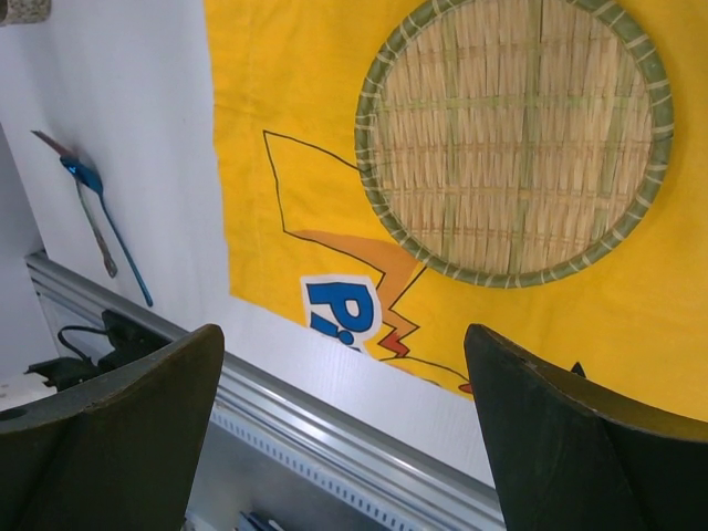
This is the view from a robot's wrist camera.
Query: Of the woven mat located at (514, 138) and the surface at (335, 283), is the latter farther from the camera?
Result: yep
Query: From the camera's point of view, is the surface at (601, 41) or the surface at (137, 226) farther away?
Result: Of the surface at (137, 226) and the surface at (601, 41), the more remote from the camera is the surface at (137, 226).
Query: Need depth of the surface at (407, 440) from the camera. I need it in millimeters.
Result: The surface at (407, 440) lies at roughly 439mm from the camera.
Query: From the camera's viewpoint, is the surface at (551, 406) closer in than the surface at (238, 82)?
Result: yep
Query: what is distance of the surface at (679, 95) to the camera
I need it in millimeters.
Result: From the lens, the surface at (679, 95) is about 208mm away.
